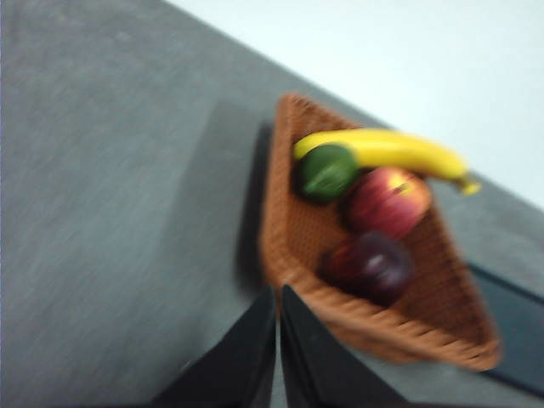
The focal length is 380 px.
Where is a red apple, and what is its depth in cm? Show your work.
Location: (388, 199)
Opposite edges: (353, 195), (426, 209)
Apparent span = √((426 − 353)² + (209 − 195)²) = 74 px
True span ≈ 6.8 cm
Depth = focal length × true span / apparent span = 380 × 6.8 / 74 = 34.9 cm
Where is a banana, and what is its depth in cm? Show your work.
Location: (391, 150)
Opposite edges: (306, 136), (467, 170)
Apparent span = √((467 − 306)² + (170 − 136)²) = 165 px
True span ≈ 17.4 cm
Depth = focal length × true span / apparent span = 380 × 17.4 / 165 = 40.1 cm
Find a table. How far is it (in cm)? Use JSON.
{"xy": [102, 212], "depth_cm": 27.1}
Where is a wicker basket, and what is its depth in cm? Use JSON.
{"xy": [399, 337], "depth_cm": 24.1}
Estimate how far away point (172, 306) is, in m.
0.245
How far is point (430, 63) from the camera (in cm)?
68.9
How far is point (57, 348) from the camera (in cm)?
19.7
